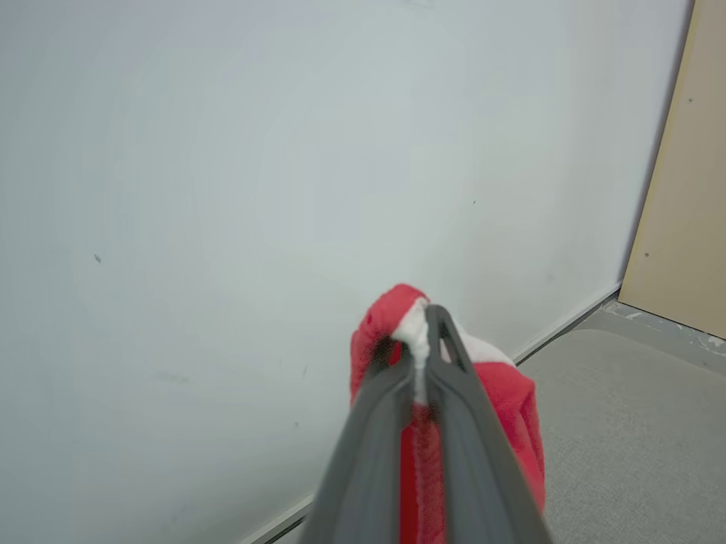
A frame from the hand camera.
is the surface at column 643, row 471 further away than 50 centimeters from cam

No

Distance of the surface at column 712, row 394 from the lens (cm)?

44.1 centimeters

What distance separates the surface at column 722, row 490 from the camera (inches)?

12.6 inches

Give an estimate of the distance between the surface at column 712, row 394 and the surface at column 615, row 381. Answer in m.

0.131 meters

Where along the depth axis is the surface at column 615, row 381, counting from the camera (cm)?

47.1 centimeters

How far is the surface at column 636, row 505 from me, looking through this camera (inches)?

12.5 inches

